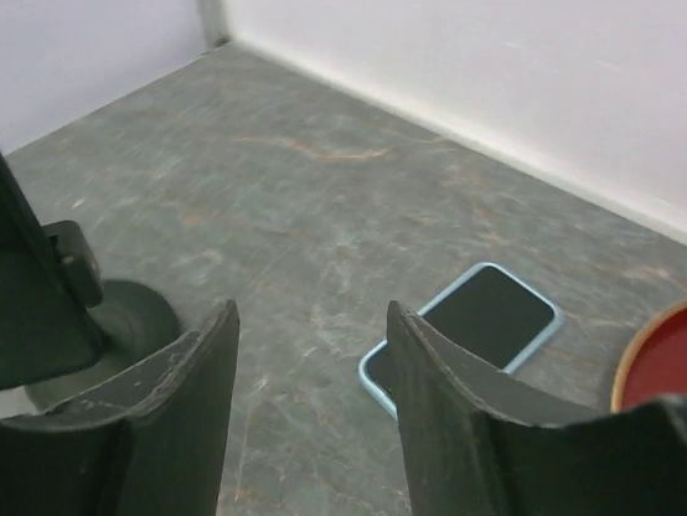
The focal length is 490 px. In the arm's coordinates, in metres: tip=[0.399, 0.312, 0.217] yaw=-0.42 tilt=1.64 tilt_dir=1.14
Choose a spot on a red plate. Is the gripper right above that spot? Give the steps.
Red plate: pixel (671, 357)
Spot straight below the gripper: (330, 512)
Offset right in the image ≈ 0.244 m
Offset up in the image ≈ 0.089 m
Image right, in the arm's axes = (cos(yaw), sin(yaw)) = (cos(-0.42), sin(-0.42)) = (0.913, -0.408)
Image up, in the arm's axes = (-sin(yaw), cos(yaw)) = (0.408, 0.913)
Move = offset right × image right + offset up × image up = 0.244 × (0.913, -0.408) + 0.089 × (0.408, 0.913) = (0.259, -0.018) m
New position = tip + move = (0.399, 0.312) + (0.259, -0.018) = (0.658, 0.294) m
Length of the move = √(0.259² + (-0.018)²) = 0.260 m
Lined up (within 0.02 m)? 0.260 ≥ 0.02, so no
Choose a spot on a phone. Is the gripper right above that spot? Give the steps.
Phone: pixel (489, 311)
Spot straight below the gripper: (330, 512)
Offset right in the image ≈ 0.124 m
Offset up in the image ≈ 0.131 m
Image right, in the arm's axes = (cos(yaw), sin(yaw)) = (cos(-0.42), sin(-0.42)) = (0.913, -0.408)
Image up, in the arm's axes = (-sin(yaw), cos(yaw)) = (0.408, 0.913)
Move = offset right × image right + offset up × image up = 0.124 × (0.913, -0.408) + 0.131 × (0.408, 0.913) = (0.167, 0.069) m
New position = tip + move = (0.399, 0.312) + (0.167, 0.069) = (0.566, 0.381) m
Length of the move = √(0.167² + 0.069²) = 0.181 m
Lined up (within 0.02 m)? 0.181 ≥ 0.02, so no
